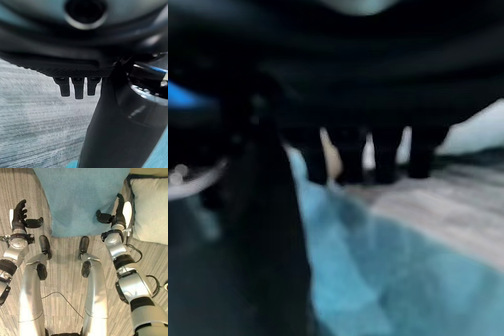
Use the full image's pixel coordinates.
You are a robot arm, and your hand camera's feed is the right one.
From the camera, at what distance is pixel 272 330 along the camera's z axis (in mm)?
67

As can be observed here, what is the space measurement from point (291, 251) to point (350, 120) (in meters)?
0.036

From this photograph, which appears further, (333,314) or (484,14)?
(333,314)

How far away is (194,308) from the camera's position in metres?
0.060

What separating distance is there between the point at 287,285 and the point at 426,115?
54 millimetres

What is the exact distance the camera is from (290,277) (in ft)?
0.237

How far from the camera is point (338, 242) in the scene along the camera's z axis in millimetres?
144

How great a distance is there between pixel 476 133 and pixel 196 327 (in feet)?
0.993

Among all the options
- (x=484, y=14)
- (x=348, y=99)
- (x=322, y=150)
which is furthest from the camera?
(x=322, y=150)

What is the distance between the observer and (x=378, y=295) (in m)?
0.130

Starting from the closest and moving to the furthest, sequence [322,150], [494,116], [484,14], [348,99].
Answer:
[484,14], [348,99], [322,150], [494,116]

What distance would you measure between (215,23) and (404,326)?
0.413 feet

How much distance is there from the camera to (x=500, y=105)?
0.841ft

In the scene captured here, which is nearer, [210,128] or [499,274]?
[210,128]

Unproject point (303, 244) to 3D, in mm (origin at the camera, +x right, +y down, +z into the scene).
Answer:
(-9, 22, 83)

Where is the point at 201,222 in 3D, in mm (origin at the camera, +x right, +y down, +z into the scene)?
(-22, 9, 53)

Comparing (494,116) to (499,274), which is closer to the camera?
(499,274)

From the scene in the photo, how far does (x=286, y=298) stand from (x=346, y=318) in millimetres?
66

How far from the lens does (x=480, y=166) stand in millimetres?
323

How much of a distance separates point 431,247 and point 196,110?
0.127m

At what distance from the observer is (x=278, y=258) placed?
0.222 feet

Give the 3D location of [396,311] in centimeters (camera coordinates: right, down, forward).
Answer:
(2.7, 6.5, 12.5)

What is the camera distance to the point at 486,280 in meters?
0.136
